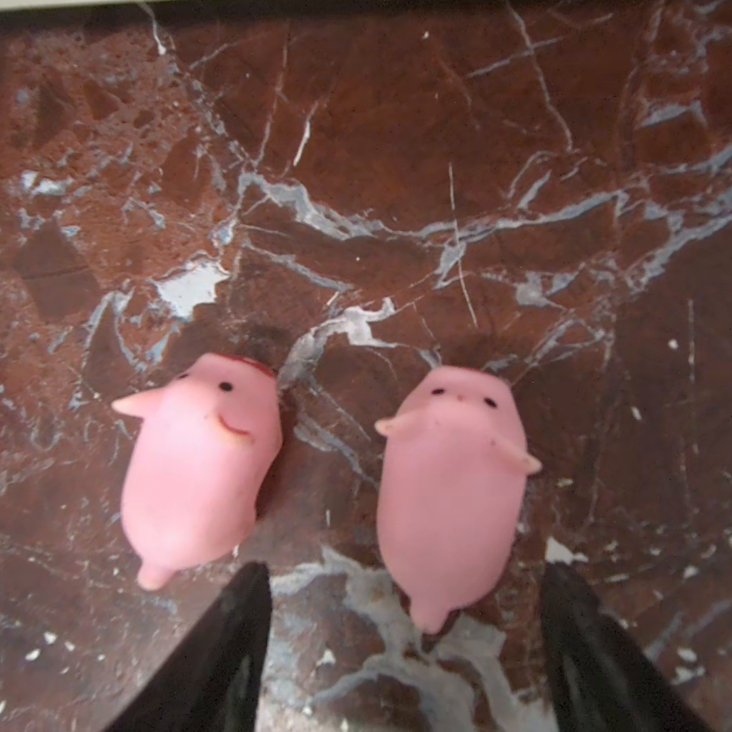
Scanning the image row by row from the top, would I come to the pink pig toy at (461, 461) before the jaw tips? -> Yes.
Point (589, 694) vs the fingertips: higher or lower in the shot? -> Lower.
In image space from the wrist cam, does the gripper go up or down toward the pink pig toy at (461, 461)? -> Up.
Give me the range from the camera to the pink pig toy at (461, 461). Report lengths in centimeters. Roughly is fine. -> 10 centimeters.
